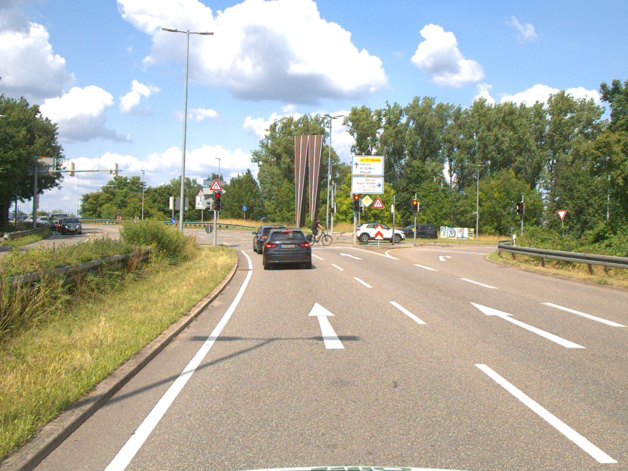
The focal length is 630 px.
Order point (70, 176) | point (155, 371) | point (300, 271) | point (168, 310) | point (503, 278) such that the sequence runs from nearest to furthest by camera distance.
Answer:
point (155, 371)
point (168, 310)
point (503, 278)
point (300, 271)
point (70, 176)

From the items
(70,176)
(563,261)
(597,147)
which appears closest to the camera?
(563,261)

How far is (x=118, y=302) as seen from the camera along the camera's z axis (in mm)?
10978

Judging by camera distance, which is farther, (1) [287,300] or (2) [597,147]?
(2) [597,147]

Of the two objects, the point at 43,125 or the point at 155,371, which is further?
the point at 43,125

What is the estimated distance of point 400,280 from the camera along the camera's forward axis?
17739 millimetres

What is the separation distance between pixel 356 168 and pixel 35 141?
27235 mm

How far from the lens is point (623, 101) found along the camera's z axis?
121ft

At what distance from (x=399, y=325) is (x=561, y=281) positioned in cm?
1063

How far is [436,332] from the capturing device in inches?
364

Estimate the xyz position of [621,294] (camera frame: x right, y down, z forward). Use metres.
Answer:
(7.53, 1.38, 15.36)

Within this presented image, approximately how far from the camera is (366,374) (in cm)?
664

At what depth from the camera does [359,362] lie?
281 inches

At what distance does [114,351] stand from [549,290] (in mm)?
12225

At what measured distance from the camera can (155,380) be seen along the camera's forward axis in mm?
6342

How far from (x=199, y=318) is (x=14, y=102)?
5670 centimetres

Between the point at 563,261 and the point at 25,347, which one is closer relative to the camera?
the point at 25,347

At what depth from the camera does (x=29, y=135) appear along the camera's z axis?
6156 cm

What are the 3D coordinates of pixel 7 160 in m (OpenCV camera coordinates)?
(-23.26, -5.41, 48.55)

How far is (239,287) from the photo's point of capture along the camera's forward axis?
15950mm

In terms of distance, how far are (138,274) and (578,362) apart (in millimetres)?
10401

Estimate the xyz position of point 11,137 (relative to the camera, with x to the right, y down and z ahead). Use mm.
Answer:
(-23265, -7162, 49325)

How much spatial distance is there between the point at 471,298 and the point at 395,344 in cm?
574
